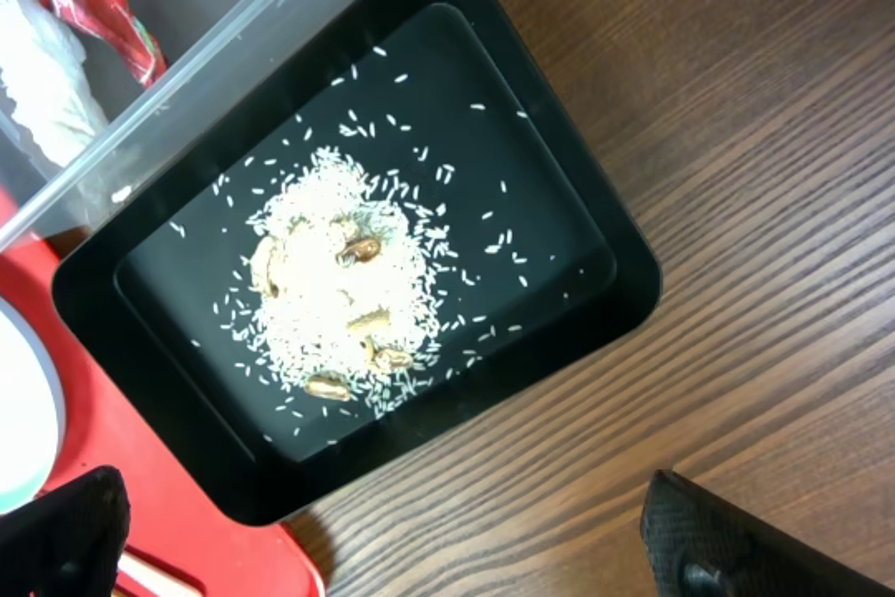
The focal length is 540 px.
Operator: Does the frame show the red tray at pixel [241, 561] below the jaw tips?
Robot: Yes.
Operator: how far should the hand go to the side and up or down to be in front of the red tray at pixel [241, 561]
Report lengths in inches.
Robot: 4.0 inches to the left / 9.8 inches down.
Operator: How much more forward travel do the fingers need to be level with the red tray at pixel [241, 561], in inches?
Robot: Approximately 7.4 inches.
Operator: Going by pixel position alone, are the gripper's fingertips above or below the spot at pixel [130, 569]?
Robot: Above.
